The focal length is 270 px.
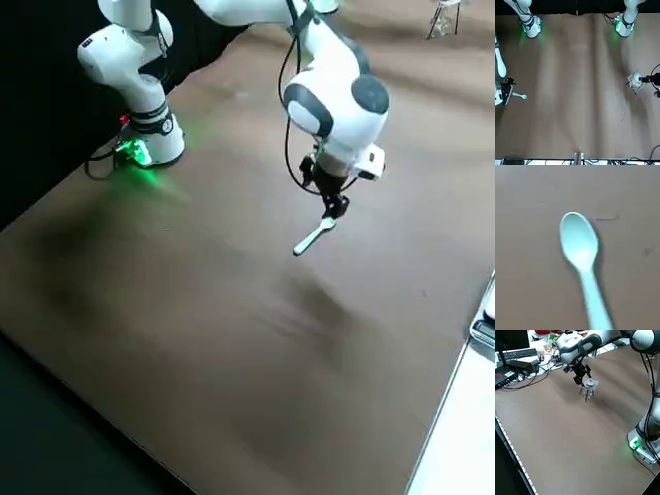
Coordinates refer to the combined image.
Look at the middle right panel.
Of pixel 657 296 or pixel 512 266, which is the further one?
pixel 512 266

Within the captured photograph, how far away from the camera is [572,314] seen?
0.283m

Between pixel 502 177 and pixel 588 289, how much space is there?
14.6cm

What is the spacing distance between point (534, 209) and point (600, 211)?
0.067m

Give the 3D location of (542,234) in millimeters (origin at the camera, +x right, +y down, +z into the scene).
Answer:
(-37, -13, 277)

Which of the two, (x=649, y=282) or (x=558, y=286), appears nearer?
(x=649, y=282)

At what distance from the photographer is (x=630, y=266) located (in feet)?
0.859

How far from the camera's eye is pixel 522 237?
28.2 centimetres

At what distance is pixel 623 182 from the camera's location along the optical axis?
0.252m

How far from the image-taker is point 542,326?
0.294 m

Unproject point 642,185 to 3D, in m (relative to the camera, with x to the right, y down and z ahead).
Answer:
(0.058, -0.056, 0.249)

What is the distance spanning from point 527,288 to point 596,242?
0.093 meters

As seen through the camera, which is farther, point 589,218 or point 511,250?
point 511,250

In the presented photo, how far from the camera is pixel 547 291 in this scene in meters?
0.286

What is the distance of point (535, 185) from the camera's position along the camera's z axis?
27.0 centimetres

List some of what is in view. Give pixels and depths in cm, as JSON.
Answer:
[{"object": "flat-lying spoon", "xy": [587, 285], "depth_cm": 27.3}]

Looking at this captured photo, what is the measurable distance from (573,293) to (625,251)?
0.070 metres

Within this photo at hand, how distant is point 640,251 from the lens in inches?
10.14
